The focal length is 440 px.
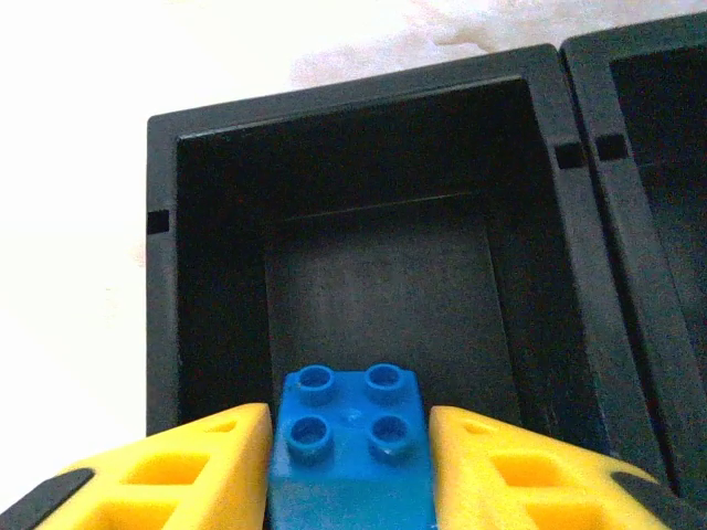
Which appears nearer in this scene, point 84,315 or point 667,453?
point 667,453

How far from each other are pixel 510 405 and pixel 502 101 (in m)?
0.112

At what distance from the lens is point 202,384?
0.124m

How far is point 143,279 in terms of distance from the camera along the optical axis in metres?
0.207

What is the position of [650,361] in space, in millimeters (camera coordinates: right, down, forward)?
(68, 21, 97)

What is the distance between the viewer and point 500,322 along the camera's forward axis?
0.573 feet

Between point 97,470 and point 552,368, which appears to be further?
point 552,368

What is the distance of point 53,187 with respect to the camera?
0.226 m

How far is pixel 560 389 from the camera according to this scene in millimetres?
122

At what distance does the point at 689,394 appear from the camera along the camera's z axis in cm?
9.4

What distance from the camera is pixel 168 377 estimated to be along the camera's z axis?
0.112 m

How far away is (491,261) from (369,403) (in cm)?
11.1

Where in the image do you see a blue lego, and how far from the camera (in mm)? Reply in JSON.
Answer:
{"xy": [351, 436], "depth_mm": 83}

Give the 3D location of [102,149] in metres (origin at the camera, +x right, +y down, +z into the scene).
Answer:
(-0.128, -0.063, 0.227)

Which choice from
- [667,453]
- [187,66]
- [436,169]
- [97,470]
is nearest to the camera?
[97,470]

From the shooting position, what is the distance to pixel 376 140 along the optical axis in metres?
0.140

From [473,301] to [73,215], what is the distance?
0.658 feet

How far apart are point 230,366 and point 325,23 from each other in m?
0.180
